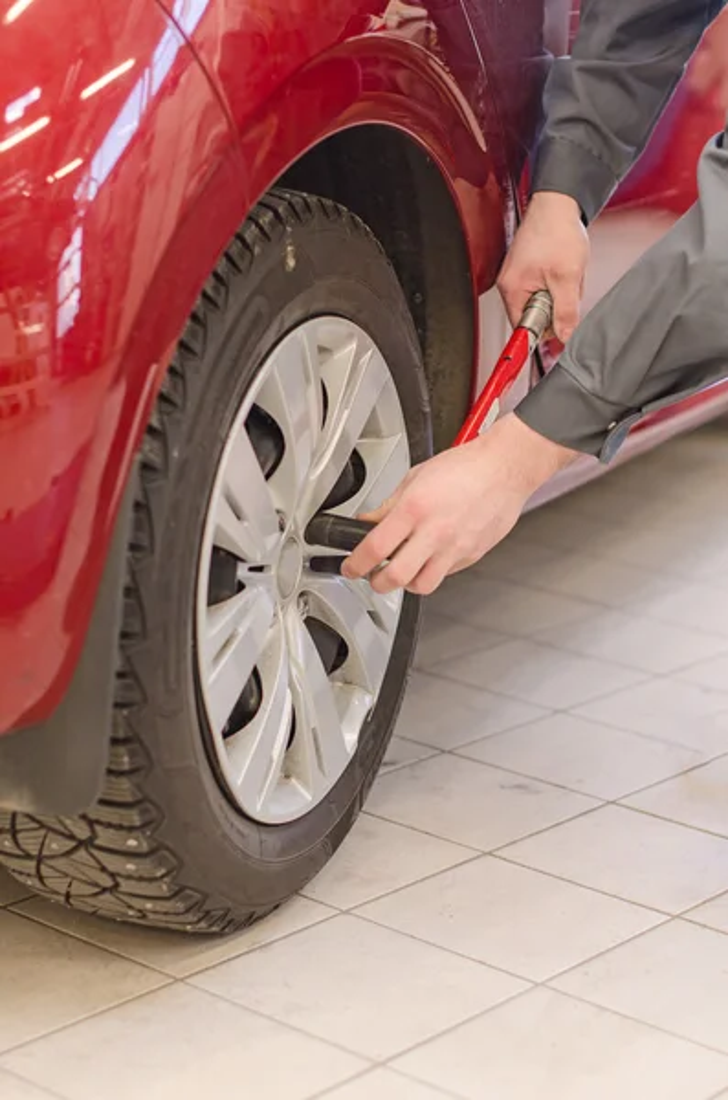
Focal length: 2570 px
Operator: what length is the tire sidewall
Robot: approximately 0.55 m
Operator: Is the white floor tile @ (360, 987) bigger than the silver alloy wheel rim, or the other way around?
Robot: the silver alloy wheel rim
